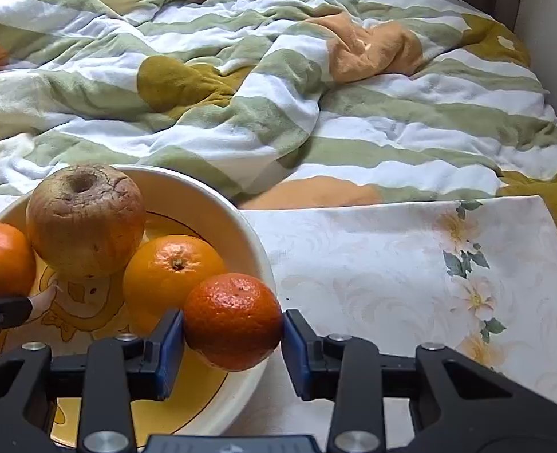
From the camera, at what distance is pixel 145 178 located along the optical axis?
0.264 m

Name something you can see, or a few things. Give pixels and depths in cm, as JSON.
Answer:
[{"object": "rumpled green-striped quilt", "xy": [224, 66], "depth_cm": 68.7}, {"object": "flowered cloth", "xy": [423, 278], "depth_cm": 27.0}, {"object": "darker mandarin", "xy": [233, 320], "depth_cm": 12.7}]

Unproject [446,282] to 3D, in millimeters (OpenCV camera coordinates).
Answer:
(113, 37, 269)

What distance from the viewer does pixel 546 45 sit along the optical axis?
34.03 inches

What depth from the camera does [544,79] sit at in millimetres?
901

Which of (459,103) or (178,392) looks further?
(459,103)

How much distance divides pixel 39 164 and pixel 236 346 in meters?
0.550

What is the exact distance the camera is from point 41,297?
0.749 feet

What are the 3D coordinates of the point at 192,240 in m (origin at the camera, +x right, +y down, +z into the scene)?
(-0.045, 0.007, 0.219)

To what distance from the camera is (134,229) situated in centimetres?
22.3

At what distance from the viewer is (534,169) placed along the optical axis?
0.587 meters

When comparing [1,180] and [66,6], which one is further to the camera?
[66,6]

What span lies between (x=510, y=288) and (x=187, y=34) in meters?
0.734

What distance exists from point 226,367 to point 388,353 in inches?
5.38

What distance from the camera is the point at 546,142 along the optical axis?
614mm

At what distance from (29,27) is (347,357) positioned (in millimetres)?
860

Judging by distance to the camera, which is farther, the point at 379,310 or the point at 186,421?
the point at 379,310

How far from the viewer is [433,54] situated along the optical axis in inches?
29.17
